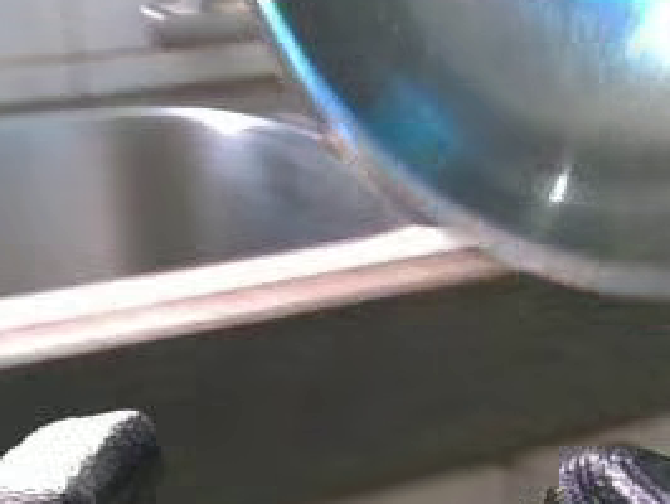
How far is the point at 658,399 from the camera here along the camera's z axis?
43.8 centimetres

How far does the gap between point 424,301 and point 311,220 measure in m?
0.309

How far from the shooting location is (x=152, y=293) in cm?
37.2

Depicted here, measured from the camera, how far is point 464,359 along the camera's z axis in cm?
38.1

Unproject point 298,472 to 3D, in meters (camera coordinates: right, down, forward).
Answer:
(-0.013, 0.080, 0.364)

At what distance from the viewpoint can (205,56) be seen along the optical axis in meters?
0.884

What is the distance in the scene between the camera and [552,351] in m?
0.400

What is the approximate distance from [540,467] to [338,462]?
0.100 m

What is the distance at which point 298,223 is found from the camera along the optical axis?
2.251ft

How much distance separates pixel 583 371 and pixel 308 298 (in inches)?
4.98

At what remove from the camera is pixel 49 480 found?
7.7 cm

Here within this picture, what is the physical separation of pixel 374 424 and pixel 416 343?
34 millimetres

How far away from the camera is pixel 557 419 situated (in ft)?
1.360

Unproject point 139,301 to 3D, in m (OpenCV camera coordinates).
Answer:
(-0.069, 0.018, 0.362)

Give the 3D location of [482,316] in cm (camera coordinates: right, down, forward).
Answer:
(5.3, 2.4, 37.8)

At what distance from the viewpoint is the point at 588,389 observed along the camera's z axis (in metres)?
0.416
